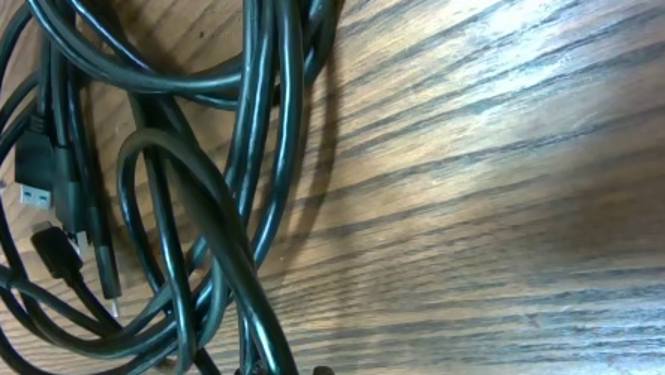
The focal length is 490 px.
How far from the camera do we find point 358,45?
112mm

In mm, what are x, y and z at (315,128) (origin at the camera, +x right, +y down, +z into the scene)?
(-5, -15, 124)

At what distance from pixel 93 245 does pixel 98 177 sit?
0.085ft

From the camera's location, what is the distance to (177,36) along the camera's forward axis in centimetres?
14.0

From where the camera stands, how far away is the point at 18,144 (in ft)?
0.592

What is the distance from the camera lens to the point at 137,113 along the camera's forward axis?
14.2cm

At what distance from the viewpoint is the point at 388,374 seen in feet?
0.436

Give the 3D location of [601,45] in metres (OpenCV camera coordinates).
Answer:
(0.047, -0.025, 0.089)

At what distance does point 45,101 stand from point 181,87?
7.4 centimetres

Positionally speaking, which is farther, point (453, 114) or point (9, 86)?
point (9, 86)

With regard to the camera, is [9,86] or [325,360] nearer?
[325,360]

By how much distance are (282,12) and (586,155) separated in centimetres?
6.9

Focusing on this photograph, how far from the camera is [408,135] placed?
0.112 metres

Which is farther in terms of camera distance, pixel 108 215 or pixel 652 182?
pixel 108 215

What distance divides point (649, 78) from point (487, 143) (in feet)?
0.096

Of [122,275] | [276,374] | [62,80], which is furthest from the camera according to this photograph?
[122,275]

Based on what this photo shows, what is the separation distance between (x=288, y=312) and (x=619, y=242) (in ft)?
0.295

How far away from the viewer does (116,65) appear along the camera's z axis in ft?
0.442

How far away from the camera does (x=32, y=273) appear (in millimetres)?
224

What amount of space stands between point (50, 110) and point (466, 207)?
148 mm

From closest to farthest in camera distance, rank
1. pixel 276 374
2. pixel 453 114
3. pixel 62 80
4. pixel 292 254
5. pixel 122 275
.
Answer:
pixel 276 374, pixel 453 114, pixel 292 254, pixel 62 80, pixel 122 275

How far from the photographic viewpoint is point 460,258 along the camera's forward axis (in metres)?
0.113

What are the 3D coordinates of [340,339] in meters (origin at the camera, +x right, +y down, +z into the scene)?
(0.002, 0.044, 0.139)
